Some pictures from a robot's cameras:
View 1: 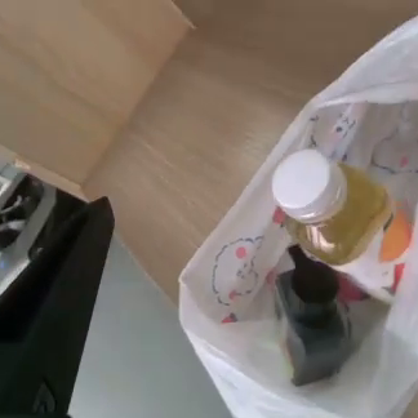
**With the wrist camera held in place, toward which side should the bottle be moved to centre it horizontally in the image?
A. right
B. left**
B

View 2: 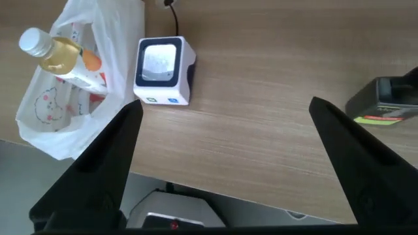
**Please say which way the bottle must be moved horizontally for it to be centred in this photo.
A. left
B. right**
B

